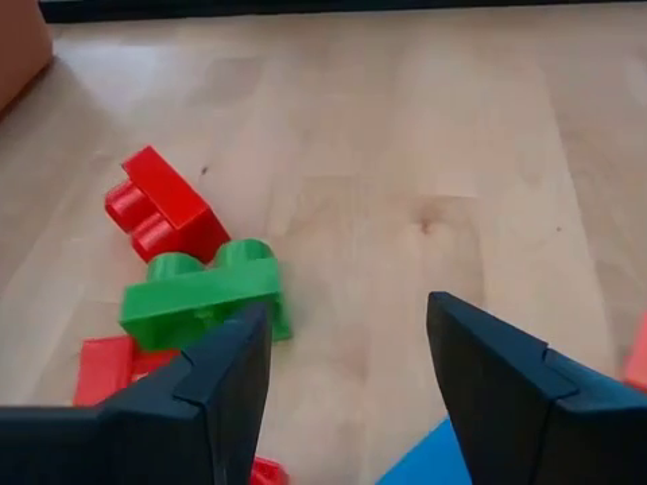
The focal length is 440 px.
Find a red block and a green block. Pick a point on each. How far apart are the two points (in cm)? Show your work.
Red block: at (157, 208), depth: about 20.5 cm
Green block: at (186, 298), depth: about 16.9 cm
Gap across the image: about 4.5 cm
Depth gap = 20.5 - 16.9 = 3.6 cm
Total distance = sqrt(gap across the image^2 + depth gap^2) = sqrt(4.5^2 + 3.6^2) = 5.8 cm
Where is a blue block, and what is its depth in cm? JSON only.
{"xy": [432, 462], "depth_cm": 13.8}
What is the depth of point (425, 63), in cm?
29.7
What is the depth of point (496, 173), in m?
0.229
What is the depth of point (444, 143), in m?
0.248
